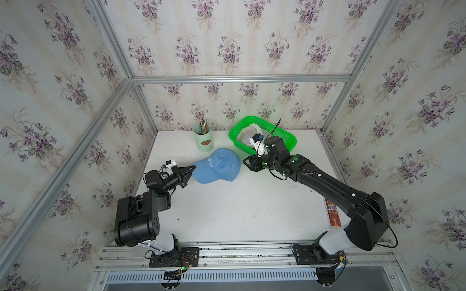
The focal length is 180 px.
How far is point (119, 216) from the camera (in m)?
0.46
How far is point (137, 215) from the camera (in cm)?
50.4
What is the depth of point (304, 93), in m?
1.08
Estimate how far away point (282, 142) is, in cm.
61.5
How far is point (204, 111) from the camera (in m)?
1.16
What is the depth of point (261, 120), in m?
1.19
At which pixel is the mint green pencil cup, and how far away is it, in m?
(205, 142), 1.034 m
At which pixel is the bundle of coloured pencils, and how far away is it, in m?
(203, 123), 1.025 m
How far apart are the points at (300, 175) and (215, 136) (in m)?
0.78
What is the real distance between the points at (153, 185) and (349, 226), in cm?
64.4
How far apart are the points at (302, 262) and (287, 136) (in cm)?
64.8
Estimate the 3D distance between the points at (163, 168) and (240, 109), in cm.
59.7
